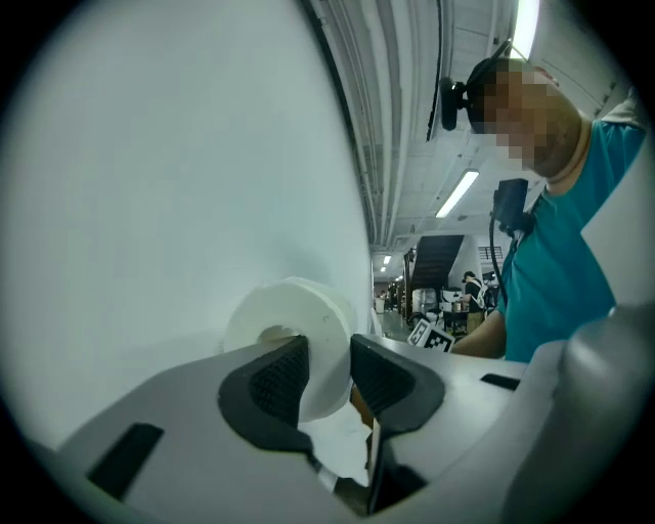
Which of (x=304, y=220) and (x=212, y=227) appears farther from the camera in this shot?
(x=304, y=220)

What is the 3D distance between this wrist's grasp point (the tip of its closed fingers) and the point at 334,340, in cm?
1.7

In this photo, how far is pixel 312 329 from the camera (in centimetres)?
9.5

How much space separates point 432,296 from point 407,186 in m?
3.042

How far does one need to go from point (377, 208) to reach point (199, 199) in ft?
8.217

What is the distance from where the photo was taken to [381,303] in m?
5.273

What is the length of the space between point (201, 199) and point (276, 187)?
13.2 centimetres

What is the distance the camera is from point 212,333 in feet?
0.361

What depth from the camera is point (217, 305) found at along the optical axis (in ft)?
0.392

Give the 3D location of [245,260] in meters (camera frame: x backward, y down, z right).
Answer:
(-0.158, -0.001, -0.092)

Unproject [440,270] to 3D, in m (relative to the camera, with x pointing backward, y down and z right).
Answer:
(-3.774, 0.252, 3.147)

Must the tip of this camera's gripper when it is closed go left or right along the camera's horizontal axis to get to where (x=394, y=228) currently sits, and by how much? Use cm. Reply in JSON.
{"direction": "right", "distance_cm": 153.8}

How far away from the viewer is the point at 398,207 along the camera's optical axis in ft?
8.679

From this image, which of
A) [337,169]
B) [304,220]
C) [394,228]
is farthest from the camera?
[394,228]

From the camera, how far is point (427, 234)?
10.836 feet

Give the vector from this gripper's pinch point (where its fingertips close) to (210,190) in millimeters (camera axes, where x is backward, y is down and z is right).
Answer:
(-4, -119, -116)

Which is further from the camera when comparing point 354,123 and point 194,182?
point 354,123

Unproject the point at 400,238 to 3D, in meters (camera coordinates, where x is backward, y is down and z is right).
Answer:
(-3.683, -0.579, 1.834)

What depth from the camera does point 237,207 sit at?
0.488 feet

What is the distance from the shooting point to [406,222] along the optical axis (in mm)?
3169

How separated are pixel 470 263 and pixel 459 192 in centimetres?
235.2

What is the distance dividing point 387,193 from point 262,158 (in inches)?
79.76

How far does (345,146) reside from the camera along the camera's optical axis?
1.006 metres

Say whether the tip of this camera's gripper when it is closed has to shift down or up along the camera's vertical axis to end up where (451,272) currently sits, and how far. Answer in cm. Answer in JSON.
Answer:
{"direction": "down", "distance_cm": 26.3}

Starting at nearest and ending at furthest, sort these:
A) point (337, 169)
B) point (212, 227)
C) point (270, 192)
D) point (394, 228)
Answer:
point (212, 227) → point (270, 192) → point (337, 169) → point (394, 228)

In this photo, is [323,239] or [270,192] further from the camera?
[323,239]

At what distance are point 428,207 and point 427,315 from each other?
2.643 meters
